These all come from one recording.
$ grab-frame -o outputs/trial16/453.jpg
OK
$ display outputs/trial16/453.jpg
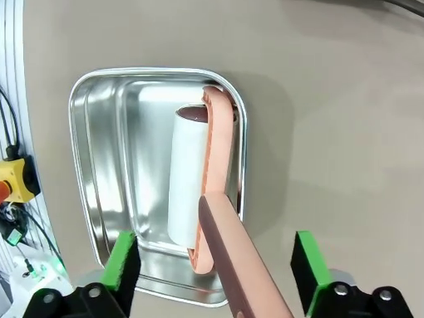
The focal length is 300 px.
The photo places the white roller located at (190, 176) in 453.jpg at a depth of 20.0 centimetres.
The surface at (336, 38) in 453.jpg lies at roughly 18.8 centimetres from the camera.
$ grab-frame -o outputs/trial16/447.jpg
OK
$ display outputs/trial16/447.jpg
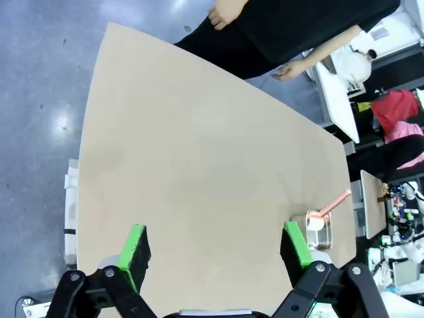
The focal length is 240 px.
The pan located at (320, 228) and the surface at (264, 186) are 27.1 centimetres apart.
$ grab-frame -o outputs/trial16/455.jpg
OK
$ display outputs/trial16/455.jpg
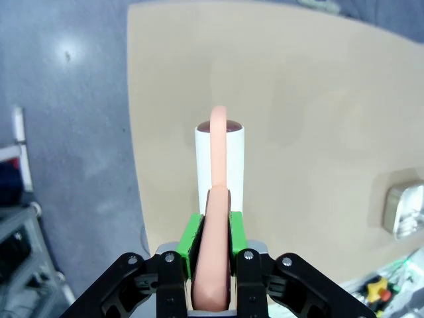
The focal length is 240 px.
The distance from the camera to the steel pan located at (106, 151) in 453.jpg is 24.6 centimetres.
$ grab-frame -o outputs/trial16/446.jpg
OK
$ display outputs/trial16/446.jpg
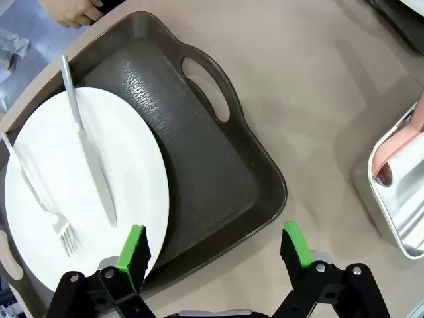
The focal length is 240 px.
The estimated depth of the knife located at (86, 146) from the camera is 24.6 centimetres.
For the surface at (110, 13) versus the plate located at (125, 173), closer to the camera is the plate located at (125, 173).
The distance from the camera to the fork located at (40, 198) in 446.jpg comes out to 25.2 centimetres.
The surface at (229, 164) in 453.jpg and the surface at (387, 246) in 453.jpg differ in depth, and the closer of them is the surface at (229, 164) in 453.jpg.
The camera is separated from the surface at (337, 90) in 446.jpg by 23.8 centimetres.
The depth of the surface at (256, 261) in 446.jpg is 22.9 centimetres.
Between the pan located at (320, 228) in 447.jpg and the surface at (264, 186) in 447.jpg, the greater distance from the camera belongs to the pan located at (320, 228) in 447.jpg.
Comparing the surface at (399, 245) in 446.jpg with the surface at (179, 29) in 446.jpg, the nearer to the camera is the surface at (399, 245) in 446.jpg.
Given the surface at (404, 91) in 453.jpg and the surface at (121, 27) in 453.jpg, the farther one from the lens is the surface at (121, 27) in 453.jpg.
